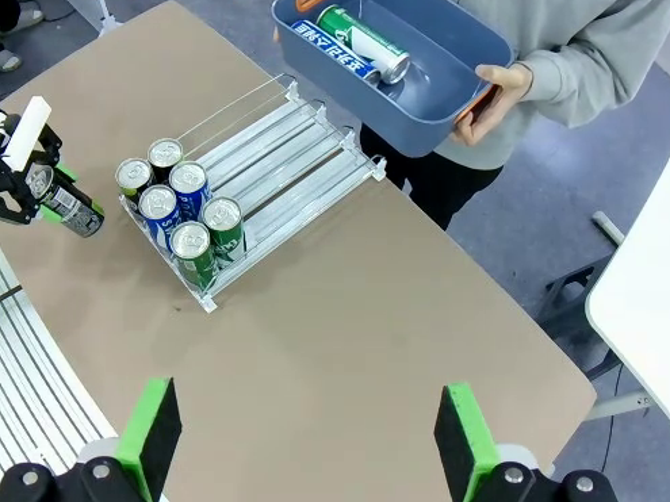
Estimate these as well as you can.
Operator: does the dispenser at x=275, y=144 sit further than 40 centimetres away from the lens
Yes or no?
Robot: yes
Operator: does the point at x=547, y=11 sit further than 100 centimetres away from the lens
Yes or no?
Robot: no
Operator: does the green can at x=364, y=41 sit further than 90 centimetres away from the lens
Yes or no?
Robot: no
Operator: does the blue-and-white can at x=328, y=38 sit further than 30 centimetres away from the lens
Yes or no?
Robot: yes
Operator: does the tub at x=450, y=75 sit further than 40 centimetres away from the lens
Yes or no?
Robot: yes
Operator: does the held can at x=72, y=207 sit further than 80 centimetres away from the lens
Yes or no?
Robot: no
